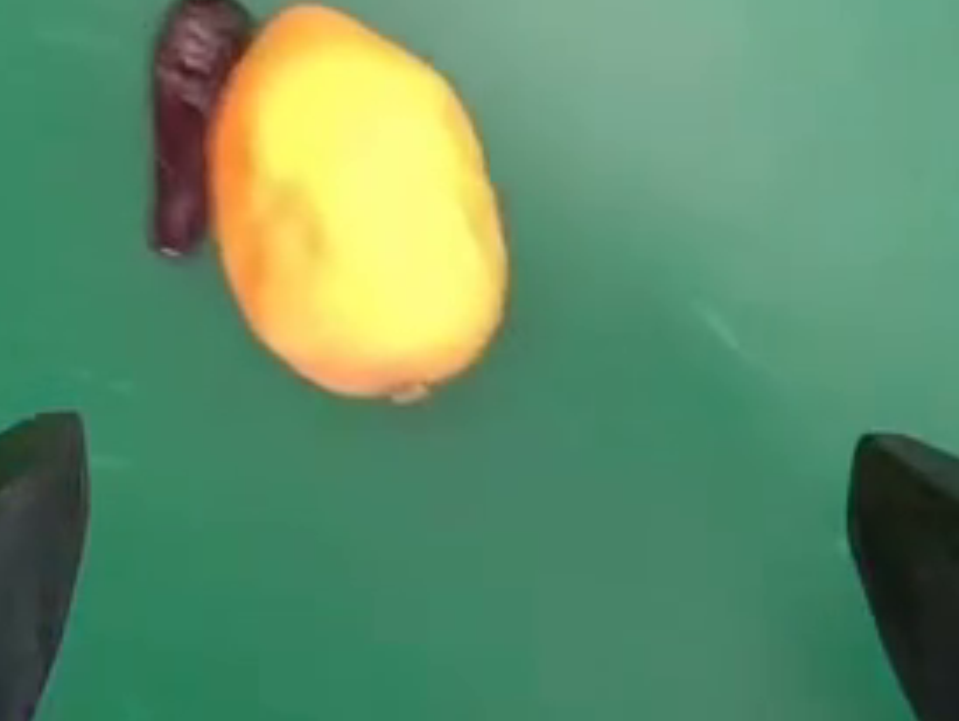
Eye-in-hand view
Question: Taking error as where the robot ended minus where it should be, in image x increasing rightward: if it should be at the eggplant at 211,22 but ended at the yellow lemon-like fruit at 358,229, is the error positive or negative?
Answer: Positive.

Question: The eggplant at 211,22 should sit in the middle of the final image. Trimming is not allowed, only adding canvas: which side, left or right?
Answer: Left.

